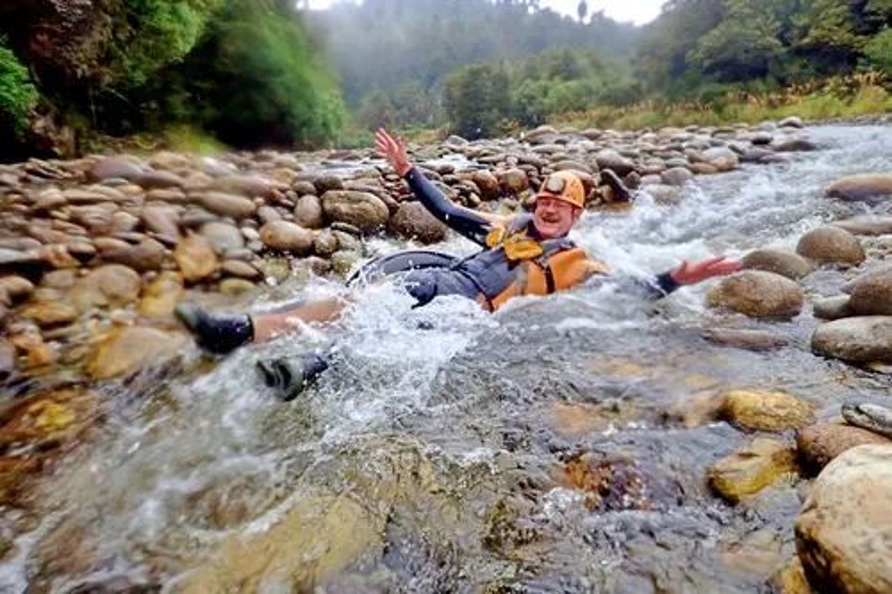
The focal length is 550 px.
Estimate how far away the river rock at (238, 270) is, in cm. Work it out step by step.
Edge pixels: (220, 265), (261, 272)
Physical size ≈ 34.1 cm
Size in the image = √((261 − 220)² + (272 − 265)²) = 42 px
Depth = focal length × physical size ÷ size in the image = 550 × 34.1 ÷ 42 = 446.5 cm
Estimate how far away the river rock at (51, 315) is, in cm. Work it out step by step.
Edge pixels: (25, 317), (77, 308)
Physical size ≈ 31.8 cm
Size in the image = √((77 − 25)² + (317 − 308)²) = 53 px
Depth = focal length × physical size ÷ size in the image = 550 × 31.8 ÷ 53 = 330.0 cm
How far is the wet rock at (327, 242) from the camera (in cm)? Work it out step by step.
Edge pixels: (325, 231), (325, 257)
Physical size ≈ 24.9 cm
Size in the image = 257 − 231 = 26 px
Depth = focal length × physical size ÷ size in the image = 550 × 24.9 ÷ 26 = 526.7 cm
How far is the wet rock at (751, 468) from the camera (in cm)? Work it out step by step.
Edge pixels: (710, 489), (792, 444)
Physical size ≈ 33.0 cm
Size in the image = √((792 − 710)² + (489 − 444)²) = 94 px
Depth = focal length × physical size ÷ size in the image = 550 × 33.0 ÷ 94 = 193.1 cm
